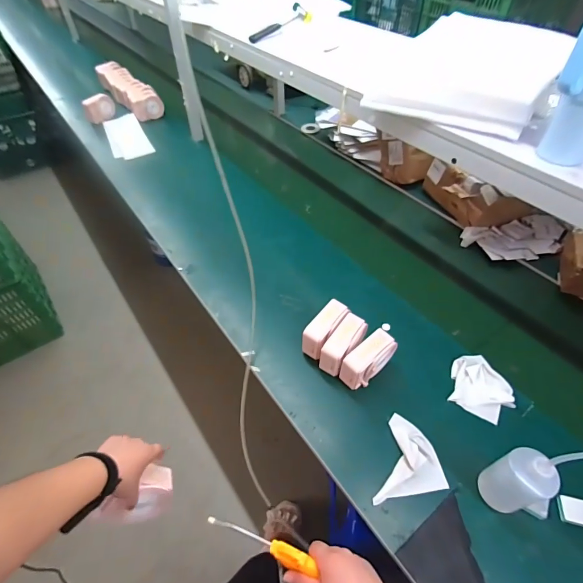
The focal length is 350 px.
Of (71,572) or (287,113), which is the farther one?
(287,113)

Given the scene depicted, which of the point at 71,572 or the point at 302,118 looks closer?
the point at 71,572

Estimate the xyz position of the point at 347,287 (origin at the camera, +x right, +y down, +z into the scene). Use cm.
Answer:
(16.0, -1.2, 100.6)

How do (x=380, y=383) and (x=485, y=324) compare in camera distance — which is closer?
(x=380, y=383)

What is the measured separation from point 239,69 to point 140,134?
0.675 meters

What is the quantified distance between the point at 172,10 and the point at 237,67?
754mm

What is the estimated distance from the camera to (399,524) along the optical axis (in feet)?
2.074

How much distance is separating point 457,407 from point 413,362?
13.1cm

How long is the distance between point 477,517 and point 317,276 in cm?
65.0

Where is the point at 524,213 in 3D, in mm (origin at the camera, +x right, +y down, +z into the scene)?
(757, -253, 1150)

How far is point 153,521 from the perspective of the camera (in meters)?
1.152

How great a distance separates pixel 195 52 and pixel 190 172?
2.563ft

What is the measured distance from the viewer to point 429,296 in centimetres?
95.3

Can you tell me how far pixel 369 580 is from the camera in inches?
17.12

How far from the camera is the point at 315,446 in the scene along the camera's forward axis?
723 millimetres

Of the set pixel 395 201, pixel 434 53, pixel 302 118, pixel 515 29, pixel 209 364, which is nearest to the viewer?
pixel 515 29

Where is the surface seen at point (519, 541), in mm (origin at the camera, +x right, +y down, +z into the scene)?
(400, 438, 620)

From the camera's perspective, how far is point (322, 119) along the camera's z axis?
4.969 feet

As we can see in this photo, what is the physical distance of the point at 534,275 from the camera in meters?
1.037

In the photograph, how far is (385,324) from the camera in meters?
0.899

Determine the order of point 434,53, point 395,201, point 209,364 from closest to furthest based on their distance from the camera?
point 434,53
point 395,201
point 209,364

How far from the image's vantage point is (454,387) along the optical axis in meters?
0.786

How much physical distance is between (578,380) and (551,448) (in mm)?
176
